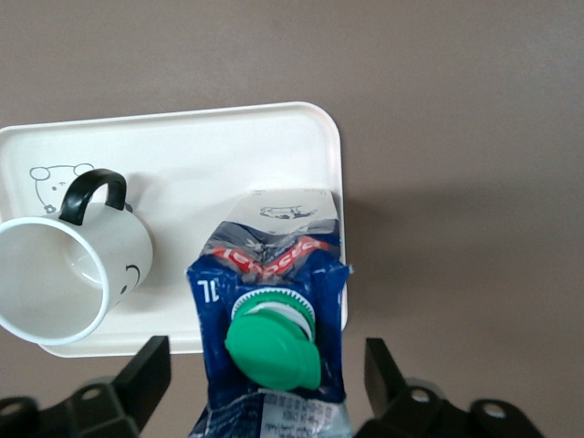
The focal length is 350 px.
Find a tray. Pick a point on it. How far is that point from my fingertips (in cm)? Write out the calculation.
Where the fingertips would meet: at (271, 349), depth ≈ 16.4 cm
Tray: at (189, 163), depth ≈ 30.2 cm
Ahead = object depth - fingertip depth = 30.2 - 16.4 = 13.8 cm
Right of the fingertips ≈ -7.9 cm
Down from the fingertips ≈ -10.8 cm
Total distance = √(ahead² + right² + down²) = √(13.8² + (-7.9)² + (-10.8)²) = 19.2 cm
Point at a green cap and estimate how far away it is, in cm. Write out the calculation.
Location: (270, 349)
Edge pixels: (270, 289), (274, 389)
Apparent size = √((274 - 270)² + (389 - 289)²) = 100 px
Real size ≈ 3.5 cm
Distance = focal length · real size / apparent size = 350 · 3.5 / 100 = 12.2 cm
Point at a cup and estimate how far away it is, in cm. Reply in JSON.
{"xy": [71, 262], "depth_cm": 31.7}
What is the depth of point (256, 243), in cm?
18.0
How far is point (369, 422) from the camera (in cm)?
8.9
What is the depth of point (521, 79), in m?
0.28
